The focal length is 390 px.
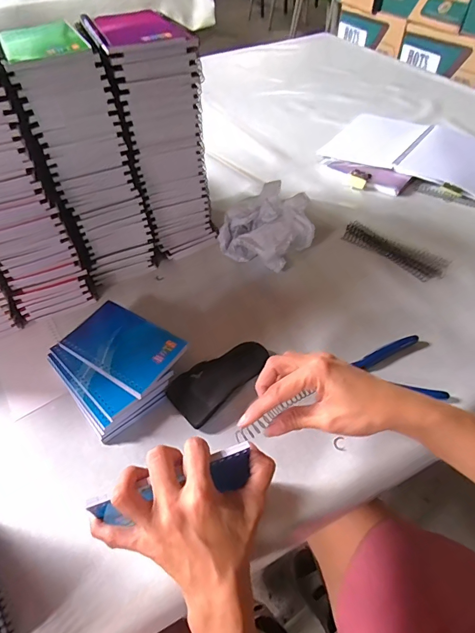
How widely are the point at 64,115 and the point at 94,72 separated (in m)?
0.053

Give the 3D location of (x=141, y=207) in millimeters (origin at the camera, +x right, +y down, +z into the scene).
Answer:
(-125, -143, 506)

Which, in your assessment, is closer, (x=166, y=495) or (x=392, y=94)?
(x=166, y=495)

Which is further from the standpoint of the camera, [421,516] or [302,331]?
[421,516]

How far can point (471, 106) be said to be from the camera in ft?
2.755

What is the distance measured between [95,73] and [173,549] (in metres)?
0.435

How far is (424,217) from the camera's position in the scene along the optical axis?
0.622 metres

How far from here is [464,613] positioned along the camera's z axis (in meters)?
0.392

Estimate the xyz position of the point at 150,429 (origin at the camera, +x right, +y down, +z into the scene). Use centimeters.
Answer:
(-9.2, 12.0, 41.1)

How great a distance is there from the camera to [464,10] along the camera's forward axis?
1329 millimetres

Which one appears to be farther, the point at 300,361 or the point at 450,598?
the point at 450,598

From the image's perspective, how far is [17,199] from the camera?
0.422 meters

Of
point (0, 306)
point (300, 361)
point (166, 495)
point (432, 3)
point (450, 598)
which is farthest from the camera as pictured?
point (432, 3)

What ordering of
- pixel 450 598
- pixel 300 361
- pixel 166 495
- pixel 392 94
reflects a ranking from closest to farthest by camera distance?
pixel 166 495 → pixel 300 361 → pixel 450 598 → pixel 392 94

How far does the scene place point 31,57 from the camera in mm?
360

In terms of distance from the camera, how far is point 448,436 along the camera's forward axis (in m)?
0.302

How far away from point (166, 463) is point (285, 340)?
22.5 cm

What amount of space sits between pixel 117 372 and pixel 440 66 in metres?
1.727

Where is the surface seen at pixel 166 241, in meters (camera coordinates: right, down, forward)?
(-0.105, -0.111, 0.577)

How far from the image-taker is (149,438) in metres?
0.405

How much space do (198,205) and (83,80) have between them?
211 mm

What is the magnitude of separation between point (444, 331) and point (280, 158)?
0.458 metres

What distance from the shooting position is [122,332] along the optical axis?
45.7 cm
